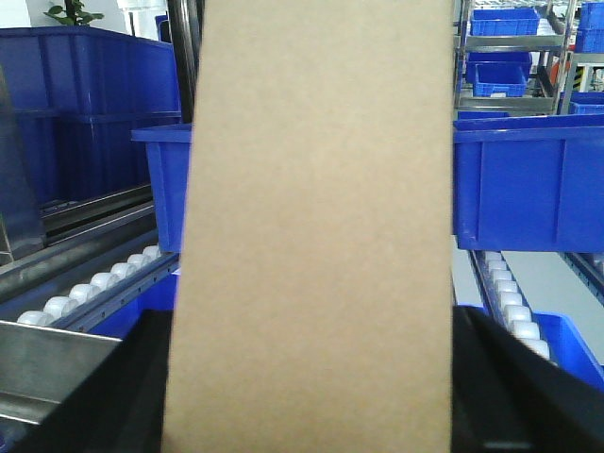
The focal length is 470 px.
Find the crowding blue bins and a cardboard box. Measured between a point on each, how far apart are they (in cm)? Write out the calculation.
Crowding blue bins: at (528, 189), depth ≈ 62.6 cm
Cardboard box: at (316, 216), depth ≈ 8.2 cm
Offset in the image plane ≈ 30.2 cm
Depth offset = 62.6 − 8.2 = 54.4 cm
Distance = √(offset in the image plane² + depth offset²) = √(30.2² + 54.4²) = 62.2 cm
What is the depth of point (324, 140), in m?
0.08
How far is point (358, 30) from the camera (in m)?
0.09
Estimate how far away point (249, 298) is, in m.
0.08
